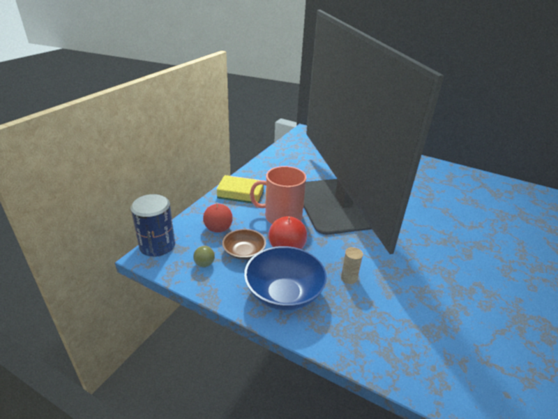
### What is the direct line distance between the ball located at 204,256 and the spot at 466,355 (centimeters)? Leave out the unit.
49.2

### i need the depth for the spot at 263,262
In centimeters, please. Leave out the unit.
76.3

### I need to know if the monitor located at 365,130 is closer than 120 cm to the camera.
Yes

### what is distance of the ball located at 204,256 to the camera
In centimeters, please. Leave out the unit.
75.9

